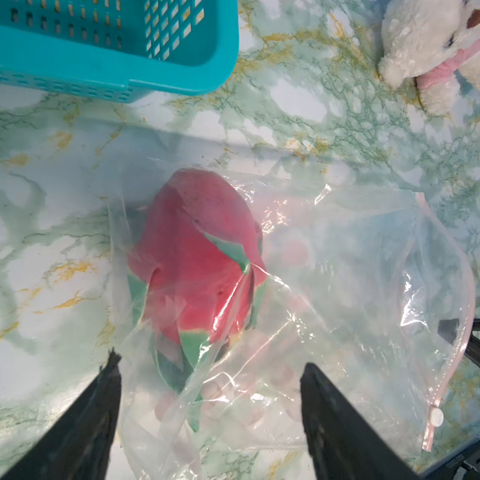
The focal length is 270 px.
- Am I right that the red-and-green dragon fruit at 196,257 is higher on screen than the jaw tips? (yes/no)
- Yes.
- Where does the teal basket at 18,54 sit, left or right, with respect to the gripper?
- It's left for the teal basket at 18,54.
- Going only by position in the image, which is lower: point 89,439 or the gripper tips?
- Point 89,439 is lower in the image.
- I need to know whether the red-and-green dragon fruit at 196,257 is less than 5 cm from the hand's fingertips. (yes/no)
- No
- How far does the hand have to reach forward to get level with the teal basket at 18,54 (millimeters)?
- 64 mm along the approach axis.
